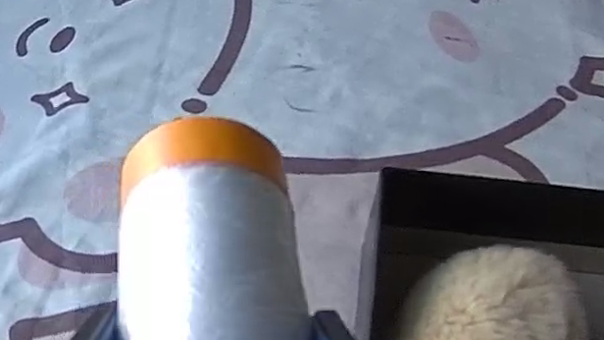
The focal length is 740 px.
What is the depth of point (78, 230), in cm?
38.7
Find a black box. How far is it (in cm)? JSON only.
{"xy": [579, 241], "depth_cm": 32.1}
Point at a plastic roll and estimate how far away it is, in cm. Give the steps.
Position in the image: (207, 300)
Edge pixels: (118, 317), (311, 320)
Apparent span = √((311 - 118)² + (320 - 317)²) = 193 px
Real span ≈ 3.3 cm
Distance = focal length × real span / apparent span = 740 × 3.3 / 193 = 12.7 cm
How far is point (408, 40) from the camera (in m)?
0.45
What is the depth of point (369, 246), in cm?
29.3
